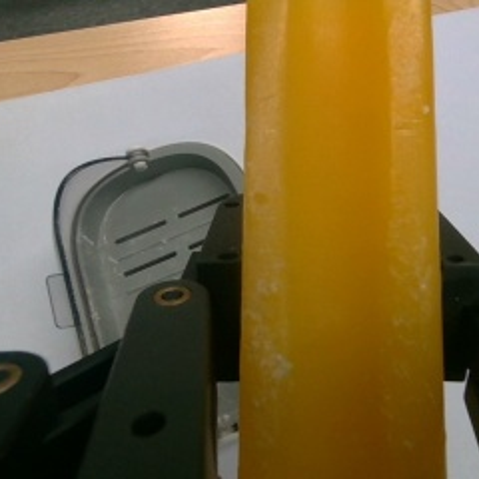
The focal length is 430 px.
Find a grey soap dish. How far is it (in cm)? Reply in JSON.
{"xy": [138, 202], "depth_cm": 20.5}
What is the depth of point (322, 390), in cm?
7.0
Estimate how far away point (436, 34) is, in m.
0.313
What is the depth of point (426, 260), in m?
0.073
